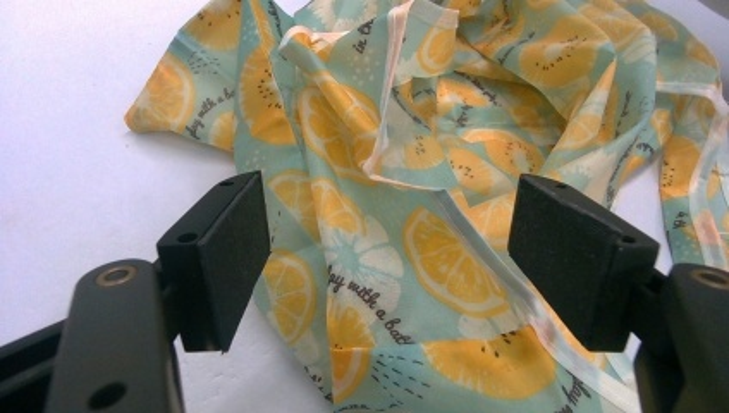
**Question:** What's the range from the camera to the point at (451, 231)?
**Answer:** Roughly 0.129 m.

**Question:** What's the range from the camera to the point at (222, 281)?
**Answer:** Roughly 0.076 m.

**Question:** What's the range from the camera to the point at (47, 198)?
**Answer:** Roughly 0.171 m.

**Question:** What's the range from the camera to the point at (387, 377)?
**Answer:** Roughly 0.111 m.

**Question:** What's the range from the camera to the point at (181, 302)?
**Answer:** Roughly 0.072 m.

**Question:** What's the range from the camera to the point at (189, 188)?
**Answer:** Roughly 0.184 m.

